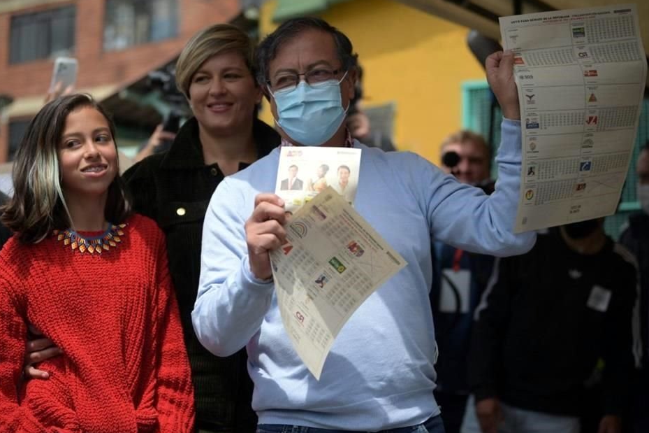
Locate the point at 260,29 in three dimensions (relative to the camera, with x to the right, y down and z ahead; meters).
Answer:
(-0.77, -2.24, 10.20)

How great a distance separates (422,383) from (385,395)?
0.11 meters

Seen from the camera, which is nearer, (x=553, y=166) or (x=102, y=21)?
(x=553, y=166)

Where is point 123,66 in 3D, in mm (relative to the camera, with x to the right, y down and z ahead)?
(-3962, -2944, 16819)

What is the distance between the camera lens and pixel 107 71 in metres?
17.0

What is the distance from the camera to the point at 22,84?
18.1 metres

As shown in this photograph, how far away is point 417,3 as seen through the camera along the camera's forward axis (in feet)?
11.3

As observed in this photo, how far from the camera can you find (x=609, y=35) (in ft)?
6.56

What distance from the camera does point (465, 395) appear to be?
435 cm

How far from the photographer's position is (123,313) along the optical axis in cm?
237

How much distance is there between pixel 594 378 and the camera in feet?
12.7

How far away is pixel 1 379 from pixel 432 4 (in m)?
2.17

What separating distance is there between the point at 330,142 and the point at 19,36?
718 inches

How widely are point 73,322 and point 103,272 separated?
16 centimetres

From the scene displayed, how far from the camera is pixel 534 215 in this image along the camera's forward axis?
6.58ft

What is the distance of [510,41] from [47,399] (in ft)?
4.88

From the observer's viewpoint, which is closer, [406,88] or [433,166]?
[433,166]

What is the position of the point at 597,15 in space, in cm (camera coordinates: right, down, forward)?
(64, -47, 199)

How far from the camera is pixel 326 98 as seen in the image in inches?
88.0

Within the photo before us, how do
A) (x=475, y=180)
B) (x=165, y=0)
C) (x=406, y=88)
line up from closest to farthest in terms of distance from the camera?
(x=475, y=180) < (x=406, y=88) < (x=165, y=0)

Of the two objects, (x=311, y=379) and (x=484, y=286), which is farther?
(x=484, y=286)

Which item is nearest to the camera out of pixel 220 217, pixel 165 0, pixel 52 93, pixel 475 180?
pixel 220 217

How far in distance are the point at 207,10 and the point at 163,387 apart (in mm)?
14163
